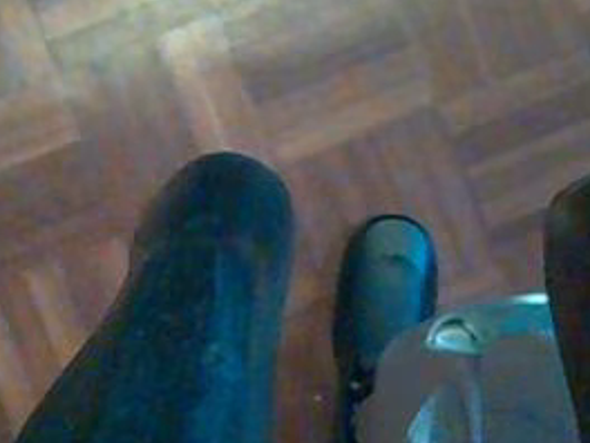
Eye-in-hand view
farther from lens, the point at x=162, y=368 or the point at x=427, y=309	the point at x=427, y=309
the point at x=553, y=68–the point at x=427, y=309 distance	204 mm
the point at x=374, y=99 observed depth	658 mm
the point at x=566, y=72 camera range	655 mm
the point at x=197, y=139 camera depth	664 mm
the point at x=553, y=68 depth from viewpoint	655 mm
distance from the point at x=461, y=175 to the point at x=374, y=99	86 mm
